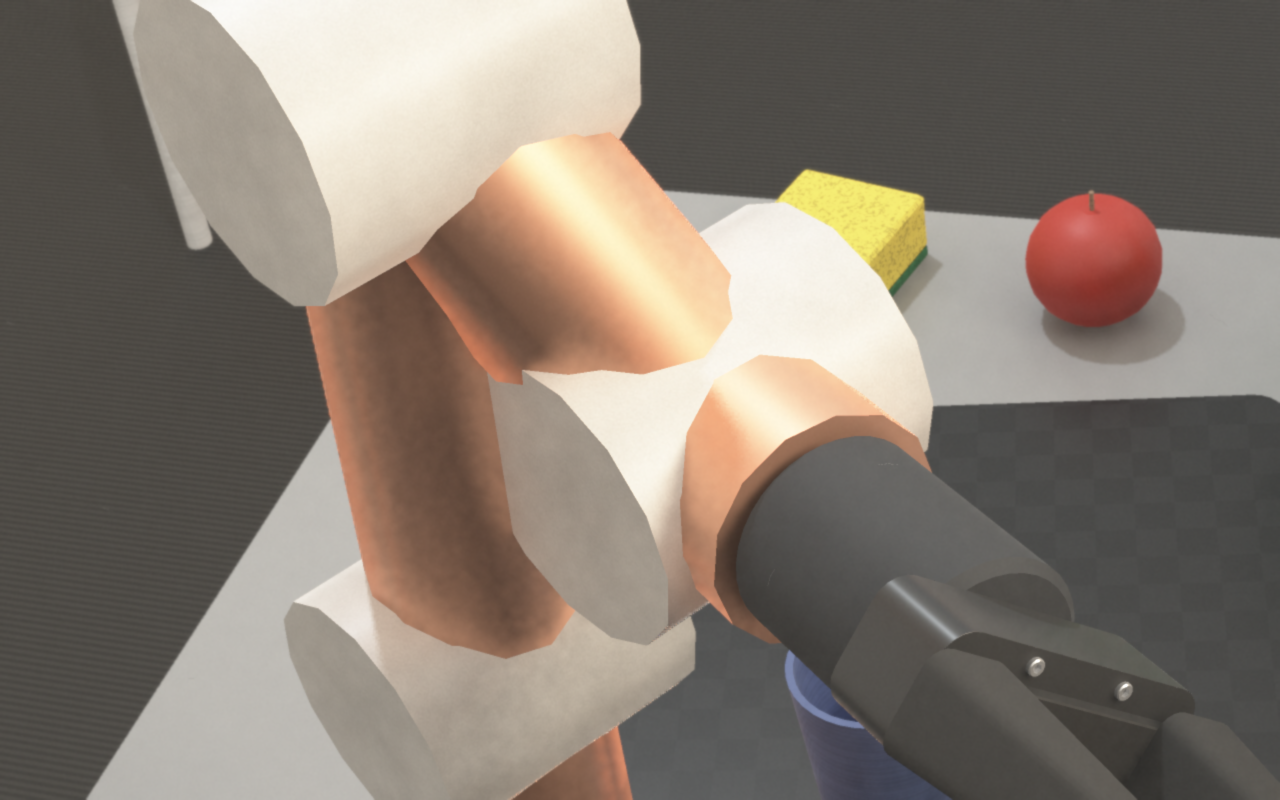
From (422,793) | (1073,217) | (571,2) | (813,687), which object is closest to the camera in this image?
(571,2)

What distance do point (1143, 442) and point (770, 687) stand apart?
22.5 centimetres

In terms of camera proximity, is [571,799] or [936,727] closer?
[936,727]

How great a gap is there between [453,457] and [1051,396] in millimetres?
538

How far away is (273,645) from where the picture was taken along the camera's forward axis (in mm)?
1169

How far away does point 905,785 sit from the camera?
96.0 cm

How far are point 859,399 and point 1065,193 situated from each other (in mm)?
2042

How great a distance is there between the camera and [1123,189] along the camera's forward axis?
8.835ft

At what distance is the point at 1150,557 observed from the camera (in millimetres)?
1133

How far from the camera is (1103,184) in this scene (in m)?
2.705

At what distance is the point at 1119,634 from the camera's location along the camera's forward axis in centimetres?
109.8

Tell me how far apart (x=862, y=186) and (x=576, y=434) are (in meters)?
0.638

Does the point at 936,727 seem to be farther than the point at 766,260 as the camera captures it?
No

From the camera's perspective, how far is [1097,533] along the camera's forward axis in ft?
3.770

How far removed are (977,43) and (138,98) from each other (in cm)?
101.8

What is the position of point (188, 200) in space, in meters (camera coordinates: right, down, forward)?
(-0.496, -0.219, 2.811)

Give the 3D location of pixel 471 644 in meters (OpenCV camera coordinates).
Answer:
(-0.053, 0.077, 0.811)

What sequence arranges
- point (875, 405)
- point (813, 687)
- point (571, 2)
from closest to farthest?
point (571, 2)
point (875, 405)
point (813, 687)

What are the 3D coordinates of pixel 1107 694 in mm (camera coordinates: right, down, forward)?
(117, 73, 639)

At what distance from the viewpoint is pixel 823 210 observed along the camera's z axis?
1.311 m

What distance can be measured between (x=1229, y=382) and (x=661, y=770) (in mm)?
349

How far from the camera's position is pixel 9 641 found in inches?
93.79

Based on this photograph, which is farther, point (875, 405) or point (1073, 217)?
point (1073, 217)
